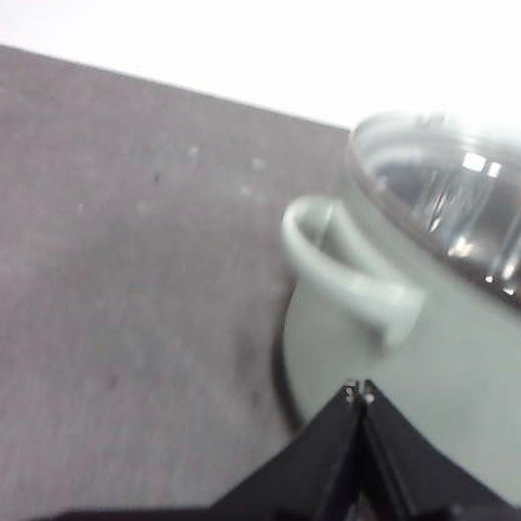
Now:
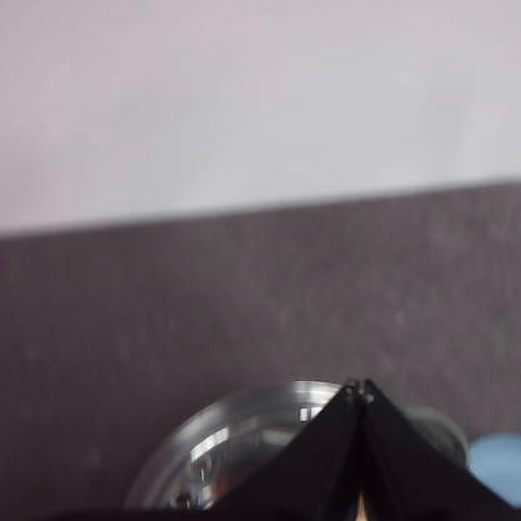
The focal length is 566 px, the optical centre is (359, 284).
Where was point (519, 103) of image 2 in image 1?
out of view
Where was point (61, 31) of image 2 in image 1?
out of view
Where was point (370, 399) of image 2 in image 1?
on the gripper
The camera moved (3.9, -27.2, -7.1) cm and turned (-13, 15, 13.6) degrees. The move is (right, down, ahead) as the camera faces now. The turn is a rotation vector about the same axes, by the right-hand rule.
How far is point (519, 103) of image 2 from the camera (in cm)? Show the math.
In image 1: out of view, so can't triangulate
Depth ≈ 102.2 cm
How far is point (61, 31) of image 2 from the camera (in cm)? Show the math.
In image 1: out of view, so can't triangulate
Depth ≈ 58.3 cm
